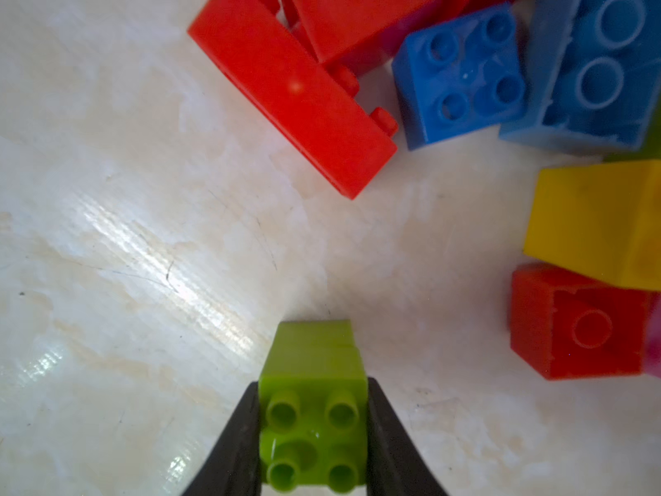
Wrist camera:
Quick one: depth of the lime-green studded plastic brick at <313, 365>?
(A) 0.04 meters
(B) 0.18 meters
(C) 0.09 meters
Answer:
C
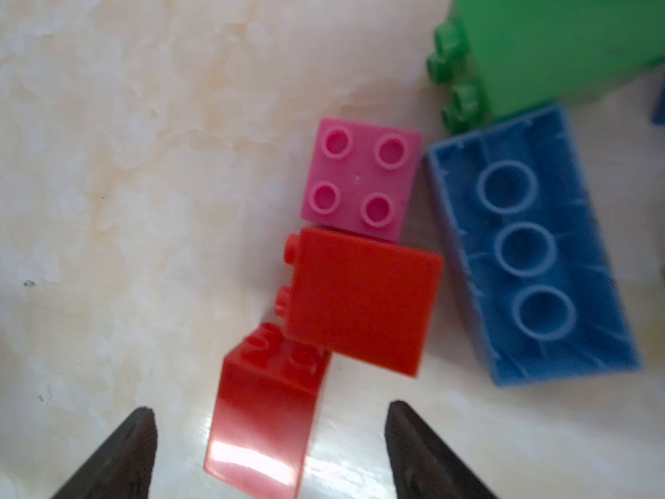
Quick one: depth of the red brick at <265, 427>?
(A) 0.10 meters
(B) 0.18 meters
Answer:
A
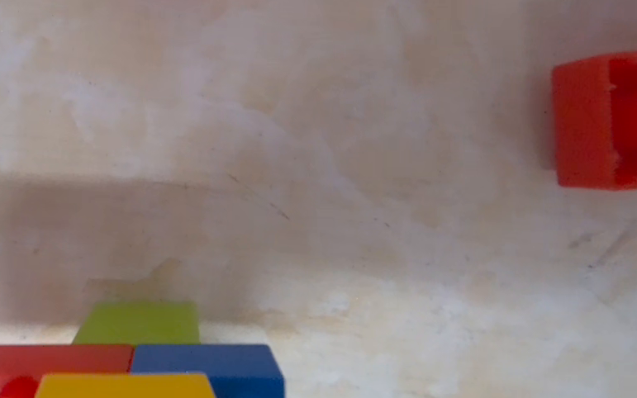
Quick one: depth of the lime brick at <140, 323>?
(A) 0.21 meters
(B) 0.15 meters
Answer:
B
